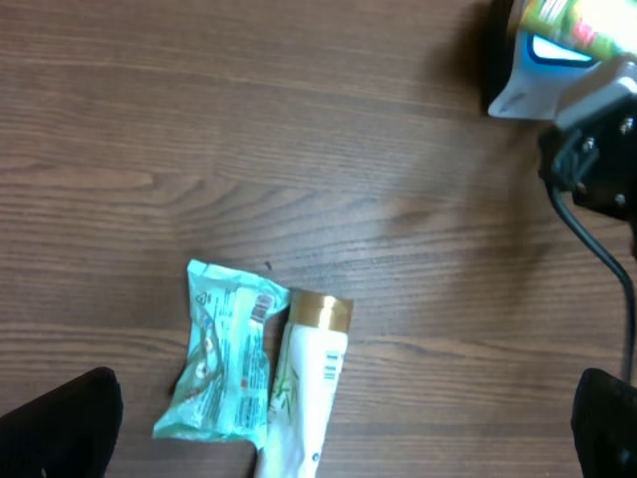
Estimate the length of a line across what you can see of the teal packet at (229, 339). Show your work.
Actual size ≈ 12.4 cm
Edges: (208, 441), (244, 272)
Size in pixels = √((244 − 208)² + (441 − 272)²) = 173 px
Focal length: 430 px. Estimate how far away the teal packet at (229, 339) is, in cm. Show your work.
Depth = focal length × actual size / size in pixels = 430 × 12.4 / 173 = 30.8 cm
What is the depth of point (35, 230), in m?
0.32
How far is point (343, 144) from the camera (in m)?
0.38
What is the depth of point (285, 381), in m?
0.31
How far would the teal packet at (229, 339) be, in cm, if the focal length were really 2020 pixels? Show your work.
Depth = focal length × actual size / size in pixels = 2020 × 12.4 / 173 = 144.8 cm
